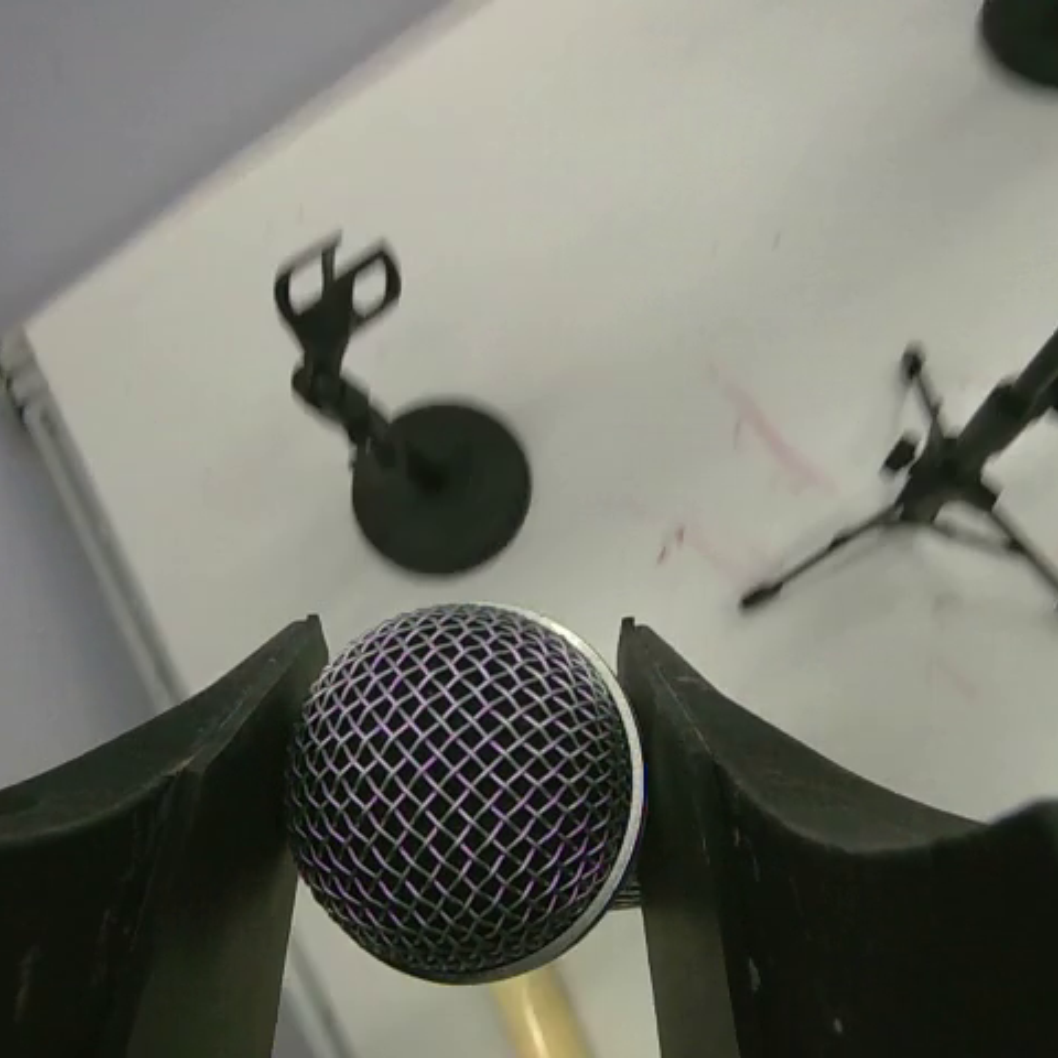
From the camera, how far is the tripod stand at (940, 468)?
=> From where the picture was taken, the tripod stand at (940, 468) is about 16.7 inches away.
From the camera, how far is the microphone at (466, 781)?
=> From where the picture was taken, the microphone at (466, 781) is about 3.9 inches away.
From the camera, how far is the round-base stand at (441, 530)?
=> From where the picture was taken, the round-base stand at (441, 530) is about 20.9 inches away.
